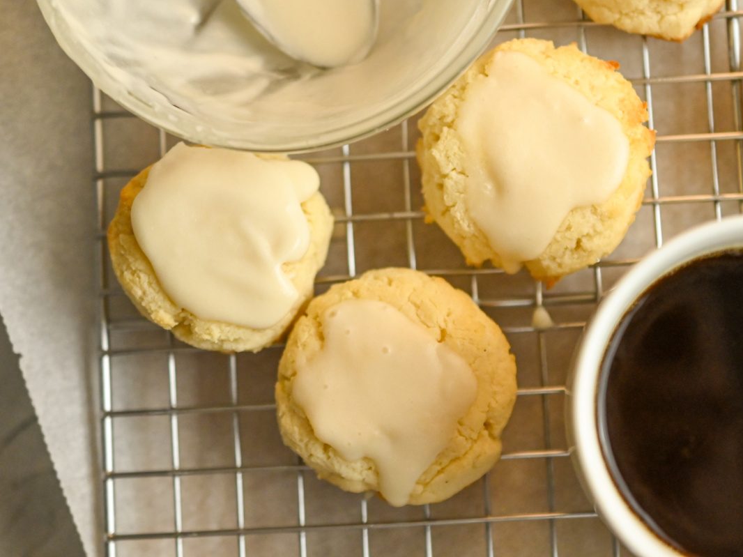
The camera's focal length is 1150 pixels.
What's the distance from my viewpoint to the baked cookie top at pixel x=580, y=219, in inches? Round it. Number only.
12

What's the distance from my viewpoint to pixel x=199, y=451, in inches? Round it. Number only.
13

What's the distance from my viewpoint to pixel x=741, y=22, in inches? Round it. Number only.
13

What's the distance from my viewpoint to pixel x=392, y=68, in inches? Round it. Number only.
11

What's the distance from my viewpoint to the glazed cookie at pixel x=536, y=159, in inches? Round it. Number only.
12

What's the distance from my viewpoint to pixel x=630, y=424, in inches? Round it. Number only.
11

